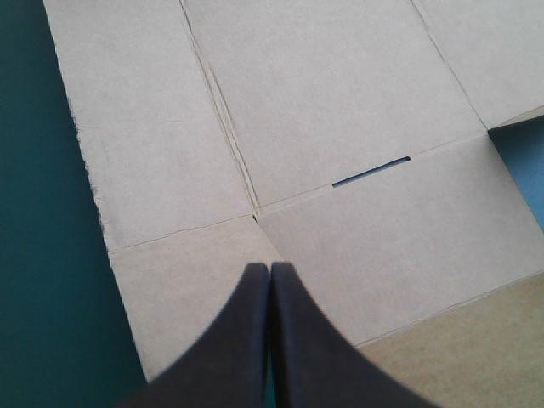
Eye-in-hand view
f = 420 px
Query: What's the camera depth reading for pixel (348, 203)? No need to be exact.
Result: 29 cm
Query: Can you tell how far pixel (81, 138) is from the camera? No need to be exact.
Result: 30 cm
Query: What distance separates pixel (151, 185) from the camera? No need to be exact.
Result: 29 cm
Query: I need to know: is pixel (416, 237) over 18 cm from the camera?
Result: Yes
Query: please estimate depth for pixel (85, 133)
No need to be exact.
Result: 30 cm
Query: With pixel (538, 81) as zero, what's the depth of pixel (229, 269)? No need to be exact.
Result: -4 cm
